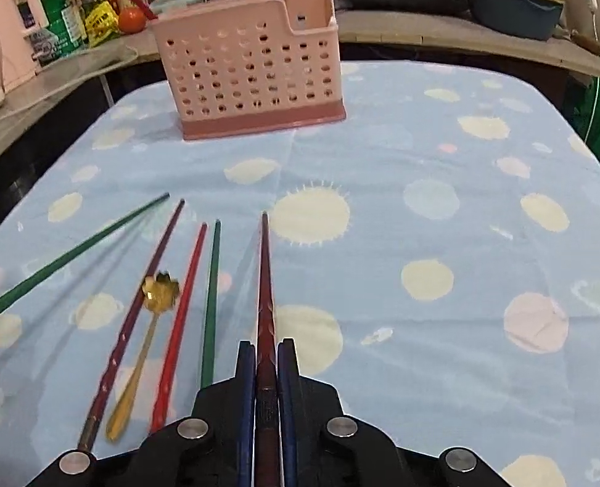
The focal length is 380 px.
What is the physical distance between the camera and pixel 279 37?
33.2cm

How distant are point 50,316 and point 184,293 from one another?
114 mm

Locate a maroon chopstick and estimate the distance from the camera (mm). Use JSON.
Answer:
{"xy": [129, 322], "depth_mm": 235}

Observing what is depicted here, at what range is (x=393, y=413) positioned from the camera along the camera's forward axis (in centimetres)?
18.0

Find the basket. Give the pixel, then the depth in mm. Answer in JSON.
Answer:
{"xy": [253, 61], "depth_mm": 349}

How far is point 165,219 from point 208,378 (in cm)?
15.7

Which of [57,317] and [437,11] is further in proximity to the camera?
[437,11]

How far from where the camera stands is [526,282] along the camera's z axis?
8.85 inches

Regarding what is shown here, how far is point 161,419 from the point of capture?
18.5cm

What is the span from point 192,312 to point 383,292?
4.84 inches

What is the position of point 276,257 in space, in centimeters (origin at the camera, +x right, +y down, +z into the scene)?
(-1.6, 1.0, 26.5)

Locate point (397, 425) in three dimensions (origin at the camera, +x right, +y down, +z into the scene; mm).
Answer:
(51, 92, 175)

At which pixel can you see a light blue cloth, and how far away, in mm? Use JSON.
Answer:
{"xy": [451, 228], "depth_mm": 267}

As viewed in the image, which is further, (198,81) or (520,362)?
(198,81)

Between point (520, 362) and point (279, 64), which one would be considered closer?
point (520, 362)

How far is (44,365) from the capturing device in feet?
0.699

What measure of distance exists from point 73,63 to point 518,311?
31.41 inches

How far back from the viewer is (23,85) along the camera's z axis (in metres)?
0.566

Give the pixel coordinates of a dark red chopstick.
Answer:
(266, 277)

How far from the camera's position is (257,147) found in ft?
1.230

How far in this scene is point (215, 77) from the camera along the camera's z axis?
360 mm

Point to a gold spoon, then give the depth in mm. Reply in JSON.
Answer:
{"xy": [142, 351], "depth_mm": 219}
